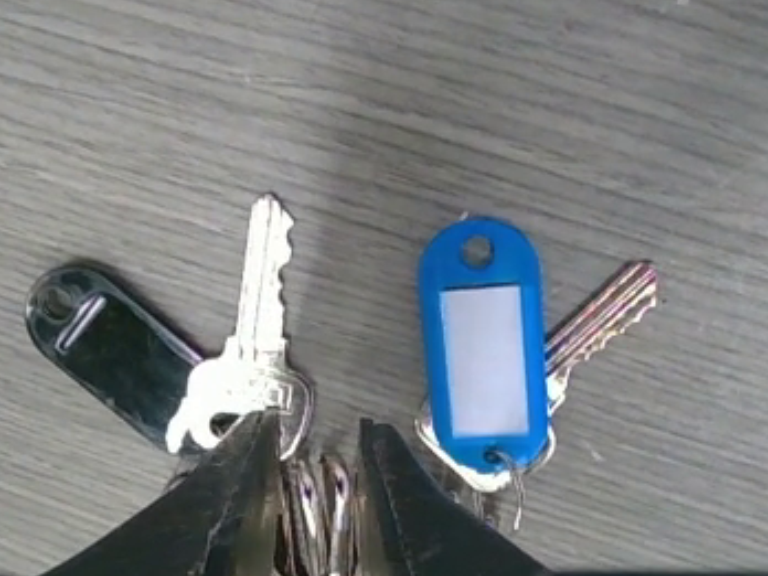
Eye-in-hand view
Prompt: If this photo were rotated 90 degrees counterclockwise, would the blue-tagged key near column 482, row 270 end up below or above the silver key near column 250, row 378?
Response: above

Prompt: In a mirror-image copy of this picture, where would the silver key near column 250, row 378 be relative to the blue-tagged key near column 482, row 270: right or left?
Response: right

